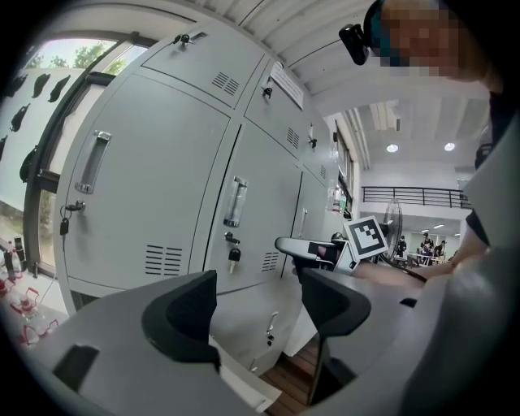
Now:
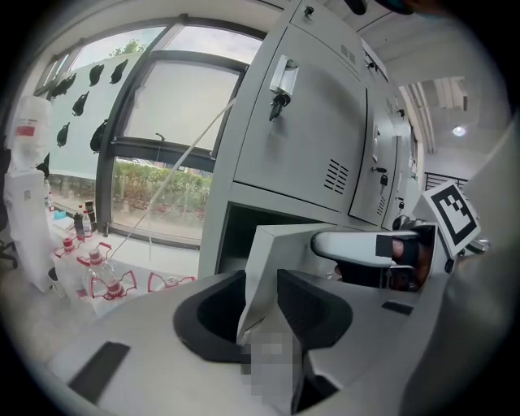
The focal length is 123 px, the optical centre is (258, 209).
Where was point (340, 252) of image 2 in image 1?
moved
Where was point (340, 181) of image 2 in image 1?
[169, 265]
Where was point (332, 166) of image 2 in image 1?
[151, 253]
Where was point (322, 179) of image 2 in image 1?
[140, 268]
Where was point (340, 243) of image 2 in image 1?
moved
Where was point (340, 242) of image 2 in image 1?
moved
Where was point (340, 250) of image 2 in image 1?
moved
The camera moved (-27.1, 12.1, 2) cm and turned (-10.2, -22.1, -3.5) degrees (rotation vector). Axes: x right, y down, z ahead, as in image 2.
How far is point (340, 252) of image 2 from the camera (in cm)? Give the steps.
In image 1: it moved, so can't triangulate
Estimated depth ≈ 9.7 cm
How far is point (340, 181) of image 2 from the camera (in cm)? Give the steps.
In image 1: (169, 265)
Lens distortion: too large to triangulate
Estimated depth ≈ 24.3 cm
